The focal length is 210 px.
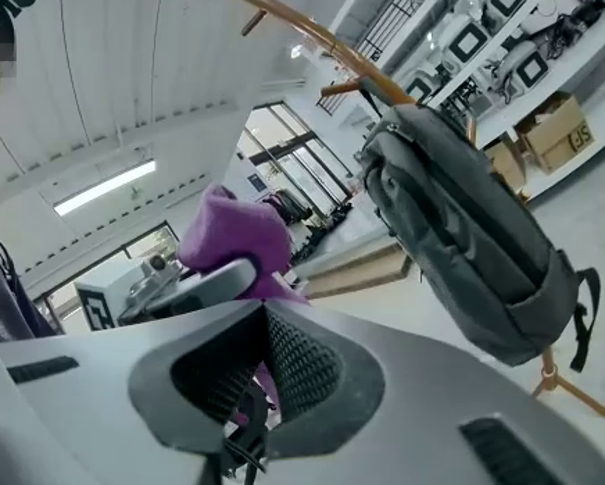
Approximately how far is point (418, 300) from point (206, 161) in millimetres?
3834

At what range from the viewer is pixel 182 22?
98.2 cm

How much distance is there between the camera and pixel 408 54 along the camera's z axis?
1.254 meters

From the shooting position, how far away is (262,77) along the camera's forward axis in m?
2.152

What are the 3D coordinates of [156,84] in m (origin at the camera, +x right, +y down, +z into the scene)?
(-1.394, -1.509, 1.354)

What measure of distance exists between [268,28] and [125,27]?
1634 mm

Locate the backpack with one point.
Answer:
(466, 224)

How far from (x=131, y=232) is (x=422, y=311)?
433.9cm

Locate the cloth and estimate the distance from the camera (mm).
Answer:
[236, 235], 161 mm

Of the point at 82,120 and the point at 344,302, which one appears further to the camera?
the point at 344,302

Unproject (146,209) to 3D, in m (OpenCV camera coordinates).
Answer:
(-2.863, -0.528, 3.182)

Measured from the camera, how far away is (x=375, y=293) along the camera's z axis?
2150 millimetres

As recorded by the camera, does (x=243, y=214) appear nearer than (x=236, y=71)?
Yes

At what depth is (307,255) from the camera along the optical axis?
14.298 feet

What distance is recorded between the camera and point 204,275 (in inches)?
6.26

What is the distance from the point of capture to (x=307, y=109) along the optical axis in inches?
262.12

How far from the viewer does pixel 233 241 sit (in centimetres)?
16.1

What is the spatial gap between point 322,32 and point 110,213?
3842 millimetres

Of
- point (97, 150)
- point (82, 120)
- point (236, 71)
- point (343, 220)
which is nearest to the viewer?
point (82, 120)
